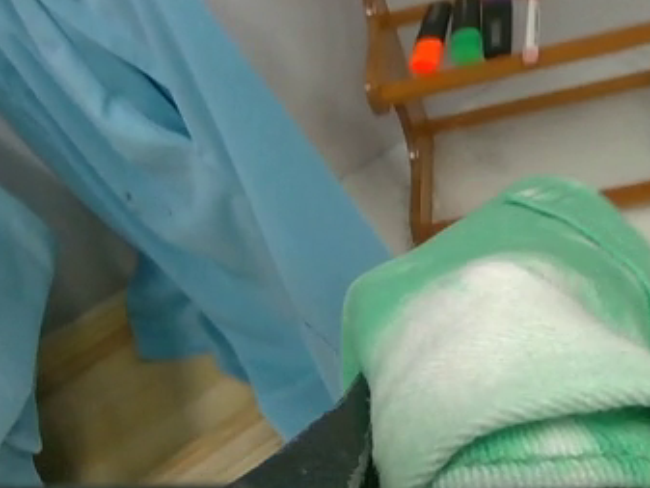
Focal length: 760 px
A straight line from the surface at <469, 145> to the surface at <213, 371> would be 13.9 inches long.
A straight line from the surface at <47, 161> to the surface at <629, 215> would be 20.3 inches long.
A straight line from the surface at <259, 404> to the surface at <398, 332> would be 20.5 inches long.
Between the surface at <259, 404> and the surface at <469, 145>, the one closer to the camera is the surface at <259, 404>.
The scene depth at the surface at <404, 218> is 30.5 inches.
Of the surface at <398, 332> and the surface at <47, 161>, the more remote from the camera is the surface at <47, 161>.
The surface at <629, 215> lies at roughly 25.9 inches from the camera.
The surface at <213, 371> sits 28.6 inches from the camera.
